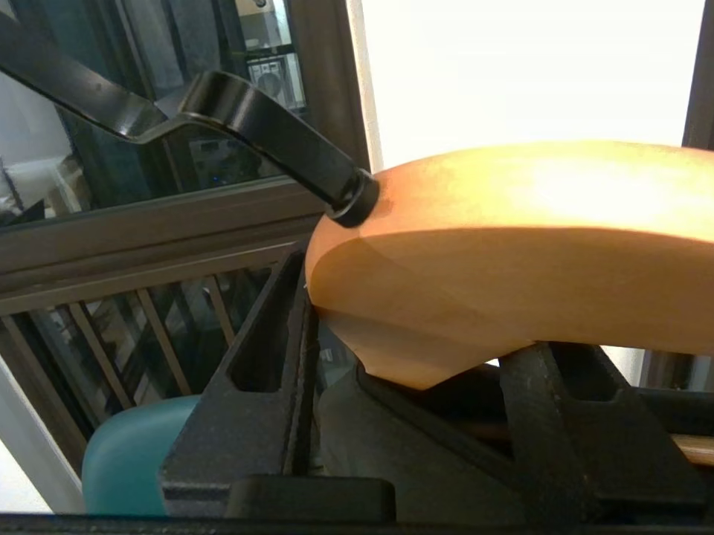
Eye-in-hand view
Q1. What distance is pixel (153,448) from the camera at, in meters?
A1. Pixel (153,448) sits about 0.977m away.

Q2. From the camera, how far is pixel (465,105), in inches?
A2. It's roughly 27.9in from the lens.

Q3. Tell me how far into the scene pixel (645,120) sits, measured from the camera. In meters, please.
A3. I'd estimate 0.667m.

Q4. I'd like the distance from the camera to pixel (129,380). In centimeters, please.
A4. It's roughly 101.6cm from the lens.

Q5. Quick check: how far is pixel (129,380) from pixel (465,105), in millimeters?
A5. Roughly 852mm.

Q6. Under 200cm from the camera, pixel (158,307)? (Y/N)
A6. Y

